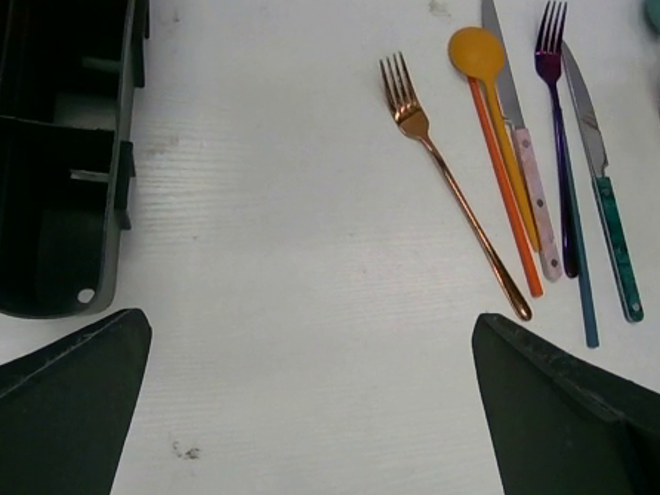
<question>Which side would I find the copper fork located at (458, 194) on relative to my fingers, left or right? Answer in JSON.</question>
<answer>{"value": "right"}</answer>
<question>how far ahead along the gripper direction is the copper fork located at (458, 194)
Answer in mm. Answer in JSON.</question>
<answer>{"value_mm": 215}</answer>
